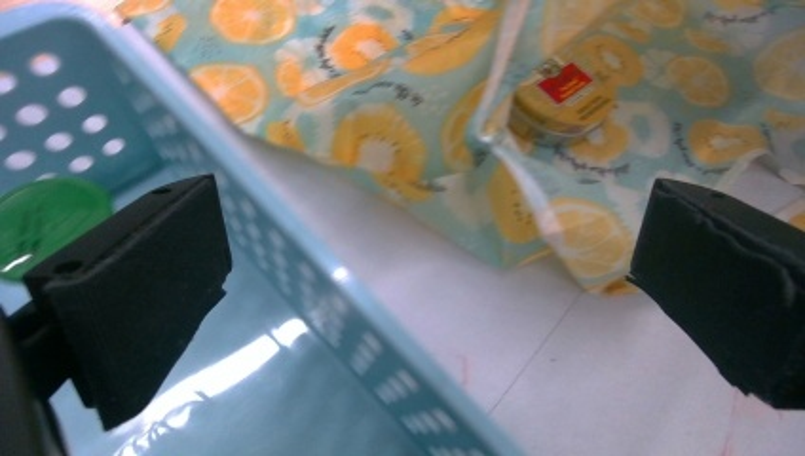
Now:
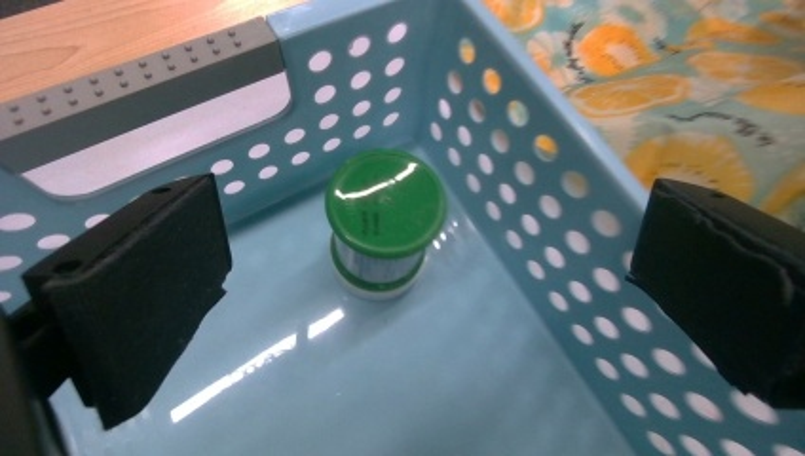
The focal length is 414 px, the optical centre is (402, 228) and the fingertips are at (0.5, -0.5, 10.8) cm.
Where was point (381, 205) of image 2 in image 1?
[44, 233]
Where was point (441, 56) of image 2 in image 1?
[115, 81]
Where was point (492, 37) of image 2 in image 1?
[128, 65]
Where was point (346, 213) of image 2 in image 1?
[1, 246]
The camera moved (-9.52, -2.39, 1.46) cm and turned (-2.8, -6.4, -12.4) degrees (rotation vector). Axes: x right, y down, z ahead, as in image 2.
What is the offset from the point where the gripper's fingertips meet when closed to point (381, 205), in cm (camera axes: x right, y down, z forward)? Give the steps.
In image 1: (44, 233)
Lens distortion: small
Without the rotation = (44, 233) rotated by (2.8, 6.4, 12.4) degrees = (125, 147)
Disparity in x = 125 - 381 = -256 px
Pixels from centre = 125 - 402 = -277 px
Depth = (focal length · move right - pixels from centre · move ahead) / disparity = (414 · (-9.52) - (-277) · 1.46) / (-256) = (-3941.28 - (-404.42)) / (-256) = -3536.86 / (-256) = 13.8 cm
Right of the camera = (x - centre x) · depth / focal length = (381 - 402) · 13.8 / 414 = -0.7 cm
Down from the camera = (y - centre y) · depth / focal length = (205 - 228) · 13.8 / 414 = -0.8 cm
From the fingertips = (right, down, depth) - fingertips = (-0.7, -0.8, 13.8) - (0.5, -0.5, 10.8) = (-1.2, -0.3, 3.0) cm
Would closing now pinch that exact spot? no
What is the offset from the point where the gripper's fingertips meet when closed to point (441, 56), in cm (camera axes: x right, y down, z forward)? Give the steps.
In image 1: (115, 81)
Lens distortion: small
Without the rotation = (115, 81) rotated by (2.8, 6.4, 12.4) degrees = (211, 17)
Disparity in x = 211 - 441 = -230 px
Pixels from centre = 211 - 402 = -191 px
Depth = (focal length · move right - pixels from centre · move ahead) / disparity = (414 · (-9.52) - (-191) · 1.46) / (-230) = (-3941.28 - (-278.86)) / (-230) = -3662.42 / (-230) = 15.9 cm
Right of the camera = (x - centre x) · depth / focal length = (441 - 402) · 15.9 / 414 = 1.5 cm
Down from the camera = (y - centre y) · depth / focal length = (56 - 228) · 15.9 / 414 = -6.6 cm
From the fingertips = (right, down, depth) - fingertips = (1.5, -6.6, 15.9) - (0.5, -0.5, 10.8) = (1.0, -6.1, 5.1) cm
Would closing now pinch that exact spot? no
